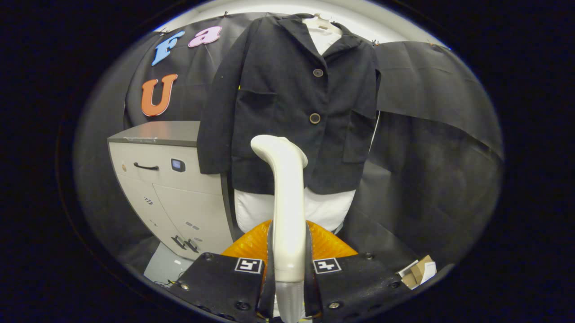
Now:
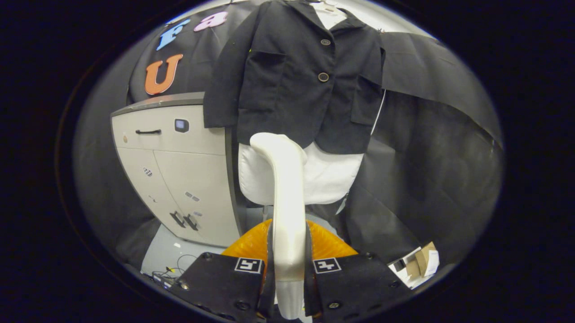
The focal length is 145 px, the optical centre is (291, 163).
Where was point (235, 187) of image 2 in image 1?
[233, 222]
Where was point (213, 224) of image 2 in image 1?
[213, 249]
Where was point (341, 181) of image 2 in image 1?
[333, 216]
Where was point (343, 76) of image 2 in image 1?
[336, 114]
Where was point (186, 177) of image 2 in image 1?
[186, 210]
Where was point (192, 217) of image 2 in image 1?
[193, 242]
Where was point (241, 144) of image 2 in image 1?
[236, 190]
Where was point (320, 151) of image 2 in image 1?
[313, 194]
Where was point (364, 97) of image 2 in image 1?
[357, 134]
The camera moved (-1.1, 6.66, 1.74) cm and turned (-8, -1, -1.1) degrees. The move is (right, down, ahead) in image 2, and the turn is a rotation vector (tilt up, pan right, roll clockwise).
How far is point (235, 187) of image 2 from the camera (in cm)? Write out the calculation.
In image 1: (233, 222)
Lens distortion: too large to triangulate
Depth ≈ 43.0 cm
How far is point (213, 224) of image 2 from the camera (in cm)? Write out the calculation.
In image 1: (213, 249)
Lens distortion: too large to triangulate
Depth ≈ 53.7 cm
